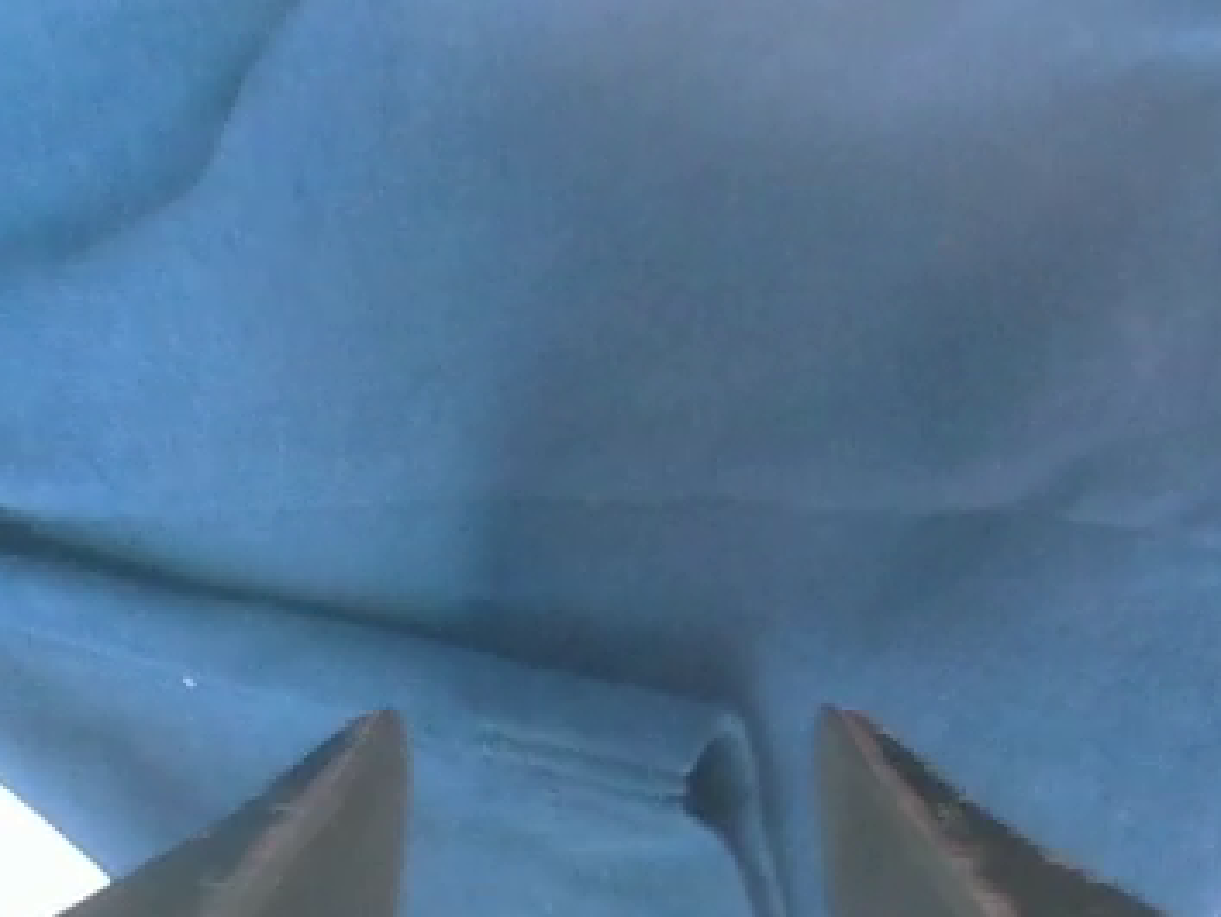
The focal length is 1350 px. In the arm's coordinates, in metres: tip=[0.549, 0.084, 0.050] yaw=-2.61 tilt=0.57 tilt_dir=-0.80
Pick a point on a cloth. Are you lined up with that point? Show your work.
Cloth: pixel (205, 287)
Going straight down, the gripper lands at: (621, 718)
Error right in the image ≈ -0.049 m
Error up in the image ≈ 0.051 m
Image right, in the arm's axes = (cos(yaw), sin(yaw)) = (cos(-2.61), sin(-2.61)) = (-0.862, -0.507)
Image up, in the arm's axes = (-sin(yaw), cos(yaw)) = (0.507, -0.862)
Move = error right × image right + error up × image up = -0.049 × (-0.862, -0.507) + 0.051 × (0.507, -0.862) = (0.068, -0.019) m
New position = tip + move = (0.549, 0.084) + (0.068, -0.019) = (0.617, 0.065) m
Distance to move = √(0.068² + (-0.019)²) = 0.071 m
Lined up (within 0.02 m)? 0.071 ≥ 0.02, so no
